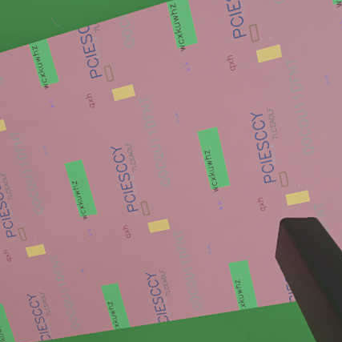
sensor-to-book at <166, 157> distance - 19cm
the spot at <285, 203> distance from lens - 19cm
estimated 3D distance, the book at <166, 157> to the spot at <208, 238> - 5cm
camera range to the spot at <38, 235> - 20cm
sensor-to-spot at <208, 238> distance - 20cm
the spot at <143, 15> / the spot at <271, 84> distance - 7cm
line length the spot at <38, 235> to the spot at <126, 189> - 6cm
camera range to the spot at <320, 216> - 19cm
